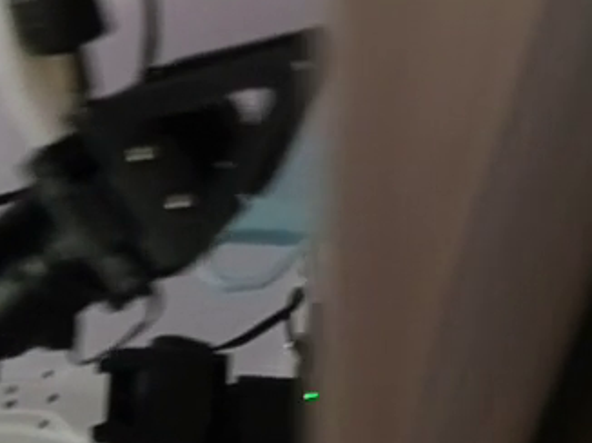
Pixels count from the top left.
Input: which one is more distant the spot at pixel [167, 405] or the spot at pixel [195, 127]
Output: the spot at pixel [167, 405]
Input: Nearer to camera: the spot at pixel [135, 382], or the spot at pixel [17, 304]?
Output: the spot at pixel [17, 304]
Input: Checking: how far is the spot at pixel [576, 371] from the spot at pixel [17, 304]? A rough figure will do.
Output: 233 millimeters
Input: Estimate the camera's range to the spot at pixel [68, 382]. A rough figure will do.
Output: 597 millimeters
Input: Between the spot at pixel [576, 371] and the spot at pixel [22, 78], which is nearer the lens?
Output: the spot at pixel [576, 371]
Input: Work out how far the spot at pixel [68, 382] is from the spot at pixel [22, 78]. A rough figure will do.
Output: 298 millimeters
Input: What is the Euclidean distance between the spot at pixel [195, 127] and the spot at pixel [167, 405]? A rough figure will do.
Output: 292 millimeters
